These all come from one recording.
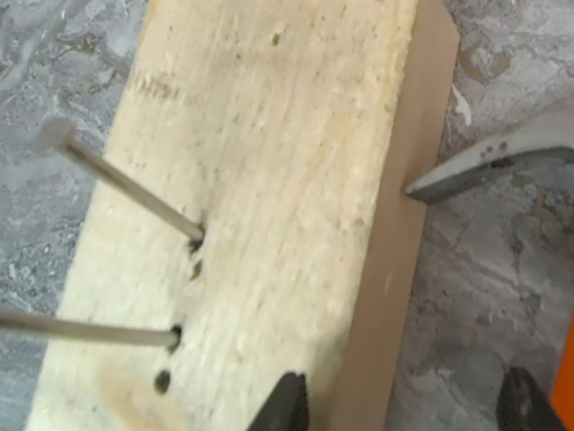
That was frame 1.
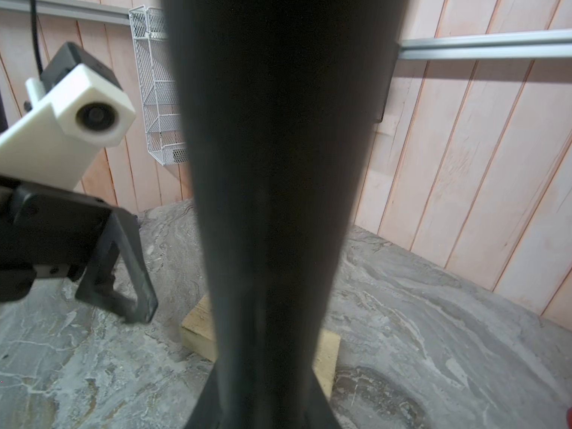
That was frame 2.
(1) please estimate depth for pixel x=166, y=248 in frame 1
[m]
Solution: 0.135 metres
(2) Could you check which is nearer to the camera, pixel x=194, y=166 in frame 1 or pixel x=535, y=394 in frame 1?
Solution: pixel x=535, y=394 in frame 1
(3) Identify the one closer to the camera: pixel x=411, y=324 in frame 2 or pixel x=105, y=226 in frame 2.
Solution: pixel x=105, y=226 in frame 2
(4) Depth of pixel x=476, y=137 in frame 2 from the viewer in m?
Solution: 0.476 metres
